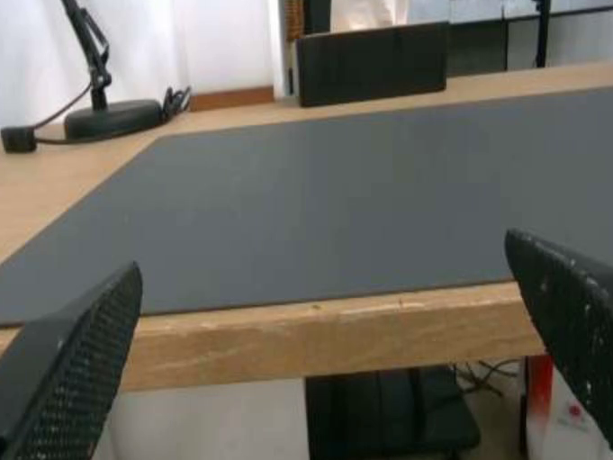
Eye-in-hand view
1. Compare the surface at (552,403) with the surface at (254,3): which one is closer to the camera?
surface at (254,3)
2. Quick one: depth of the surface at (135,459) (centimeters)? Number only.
101.8
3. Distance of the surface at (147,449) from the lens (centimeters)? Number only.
101.0
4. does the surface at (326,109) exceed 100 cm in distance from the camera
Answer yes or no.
no
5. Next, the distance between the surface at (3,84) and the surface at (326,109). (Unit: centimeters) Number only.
66.9
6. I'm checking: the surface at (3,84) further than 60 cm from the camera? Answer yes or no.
yes
